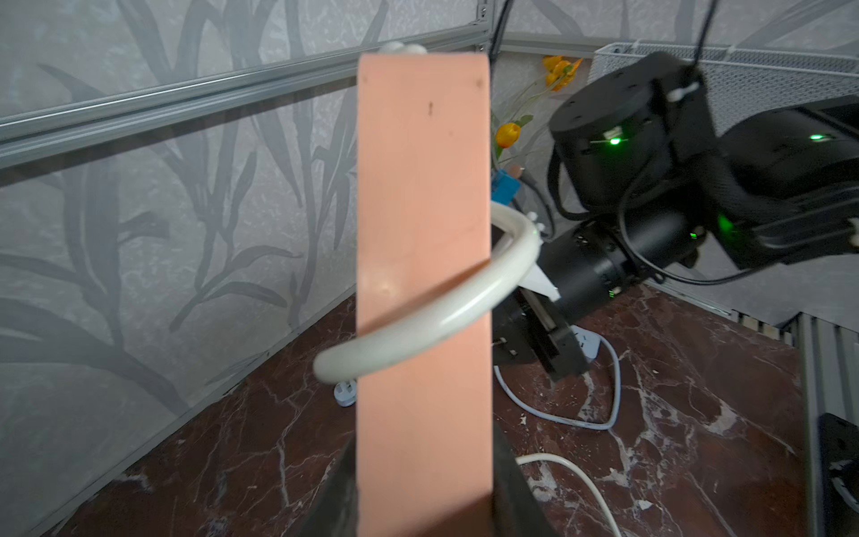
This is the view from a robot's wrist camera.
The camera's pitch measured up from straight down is 48 deg.
